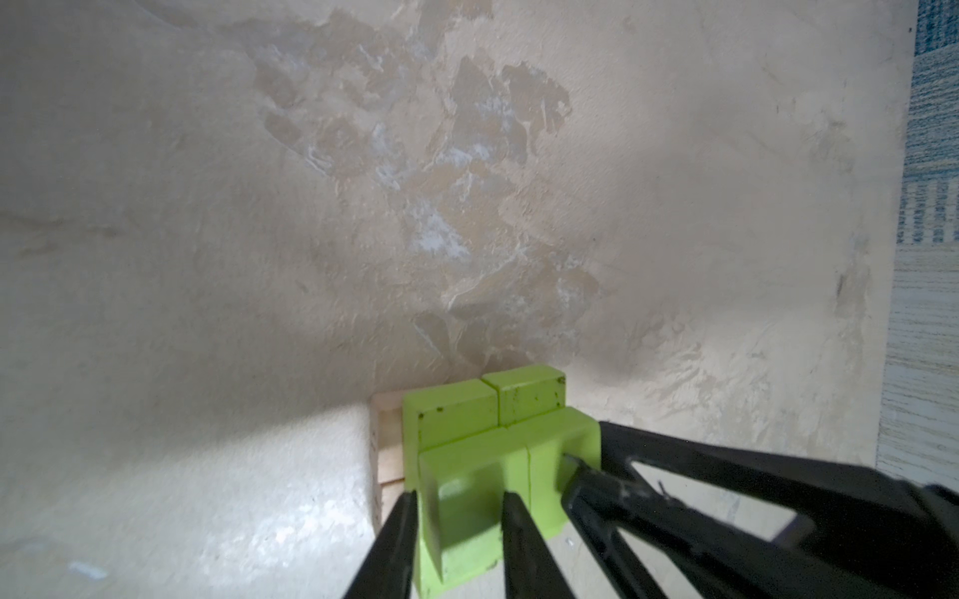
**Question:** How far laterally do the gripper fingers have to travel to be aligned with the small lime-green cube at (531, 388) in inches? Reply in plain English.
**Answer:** 1.0 in to the right.

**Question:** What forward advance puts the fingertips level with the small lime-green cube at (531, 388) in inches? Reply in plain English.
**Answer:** 1.2 in or so.

